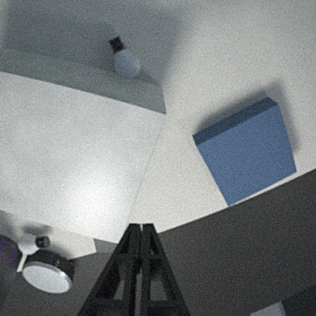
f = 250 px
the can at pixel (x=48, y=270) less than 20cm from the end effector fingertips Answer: No
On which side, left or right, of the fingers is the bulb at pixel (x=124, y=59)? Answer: Left
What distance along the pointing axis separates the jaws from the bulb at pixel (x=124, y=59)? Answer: 4.7in
